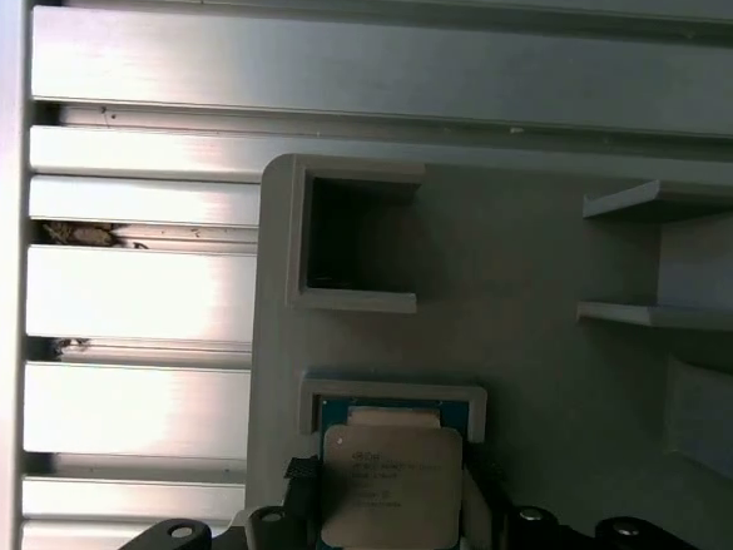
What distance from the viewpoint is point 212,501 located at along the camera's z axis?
0.550ft

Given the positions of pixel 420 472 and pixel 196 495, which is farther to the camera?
pixel 196 495

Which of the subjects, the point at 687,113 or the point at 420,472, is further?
the point at 687,113

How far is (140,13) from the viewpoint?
0.164 metres

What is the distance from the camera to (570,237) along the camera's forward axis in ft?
0.540

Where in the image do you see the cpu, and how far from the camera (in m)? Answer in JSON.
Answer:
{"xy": [390, 498], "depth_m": 0.145}

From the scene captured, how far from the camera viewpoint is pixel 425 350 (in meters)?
0.163

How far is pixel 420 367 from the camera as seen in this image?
0.163 metres

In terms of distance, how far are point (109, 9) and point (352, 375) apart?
147 millimetres

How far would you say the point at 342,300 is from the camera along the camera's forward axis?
124mm

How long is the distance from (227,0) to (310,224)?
0.095 m

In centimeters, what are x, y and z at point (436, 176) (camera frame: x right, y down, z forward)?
(2.3, -3.2, 16.3)

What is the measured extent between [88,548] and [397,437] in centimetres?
11.6

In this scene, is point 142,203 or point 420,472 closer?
point 420,472

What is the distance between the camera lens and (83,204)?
16.5 cm

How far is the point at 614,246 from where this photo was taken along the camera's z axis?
165 mm

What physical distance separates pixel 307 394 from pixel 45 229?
0.107 meters

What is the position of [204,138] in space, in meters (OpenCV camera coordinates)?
(-0.054, -0.046, 0.166)
